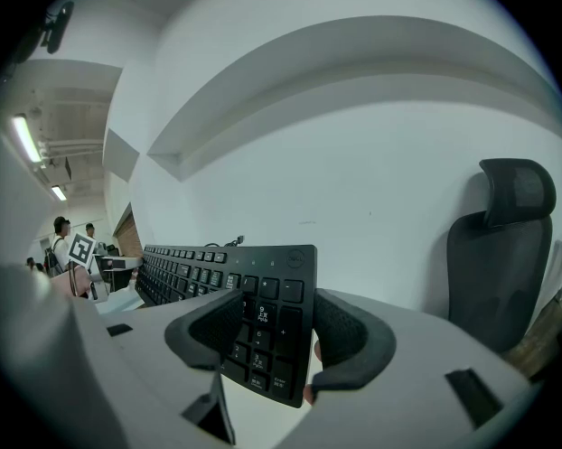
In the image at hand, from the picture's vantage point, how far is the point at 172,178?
1.814 feet

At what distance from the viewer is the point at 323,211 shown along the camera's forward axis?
37.7 cm

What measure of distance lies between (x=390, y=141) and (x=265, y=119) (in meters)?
0.373

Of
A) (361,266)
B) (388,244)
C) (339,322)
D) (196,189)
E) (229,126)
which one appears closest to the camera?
(339,322)

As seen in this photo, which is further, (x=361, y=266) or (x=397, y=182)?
(x=361, y=266)

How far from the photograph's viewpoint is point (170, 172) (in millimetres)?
542

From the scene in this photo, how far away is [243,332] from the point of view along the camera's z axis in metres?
0.099

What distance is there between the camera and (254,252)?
11.9cm

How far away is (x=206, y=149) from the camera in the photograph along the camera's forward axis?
0.489 m

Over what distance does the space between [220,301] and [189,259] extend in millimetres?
93

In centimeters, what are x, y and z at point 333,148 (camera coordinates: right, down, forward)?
(14.2, -20.3, 32.4)

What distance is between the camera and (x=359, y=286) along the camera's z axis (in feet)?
1.248

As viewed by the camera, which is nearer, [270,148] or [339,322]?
[339,322]

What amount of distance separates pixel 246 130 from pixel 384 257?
23.37 inches

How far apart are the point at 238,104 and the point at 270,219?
15.67 inches

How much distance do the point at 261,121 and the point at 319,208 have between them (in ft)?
1.104

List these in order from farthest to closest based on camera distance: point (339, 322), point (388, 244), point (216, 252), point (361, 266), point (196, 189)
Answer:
point (196, 189)
point (361, 266)
point (388, 244)
point (216, 252)
point (339, 322)

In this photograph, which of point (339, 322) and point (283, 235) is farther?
point (283, 235)

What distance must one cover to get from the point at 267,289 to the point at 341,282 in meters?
0.385

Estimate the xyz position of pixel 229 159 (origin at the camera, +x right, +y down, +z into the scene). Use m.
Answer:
(-0.188, -0.239, 0.456)

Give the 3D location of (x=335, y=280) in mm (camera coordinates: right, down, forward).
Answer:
(176, 182, 407)

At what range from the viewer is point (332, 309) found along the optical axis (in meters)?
0.076

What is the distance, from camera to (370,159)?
0.294 metres
